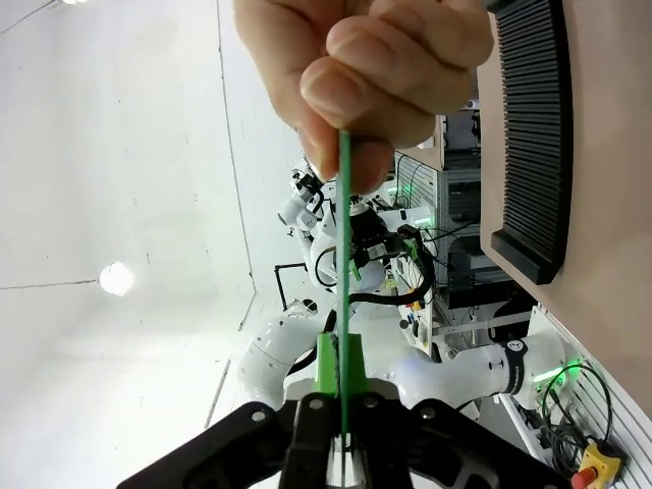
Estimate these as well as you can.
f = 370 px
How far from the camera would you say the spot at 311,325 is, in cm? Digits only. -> 78.8
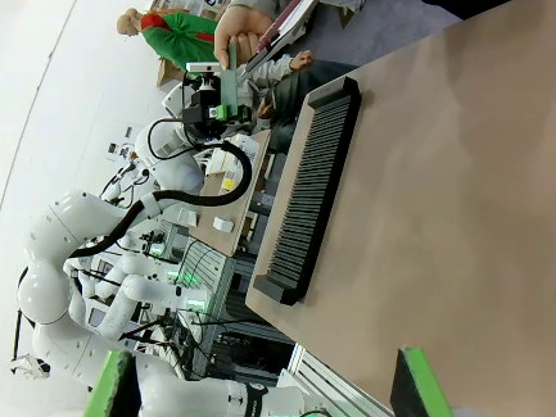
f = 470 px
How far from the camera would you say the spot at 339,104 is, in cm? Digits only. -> 96.9
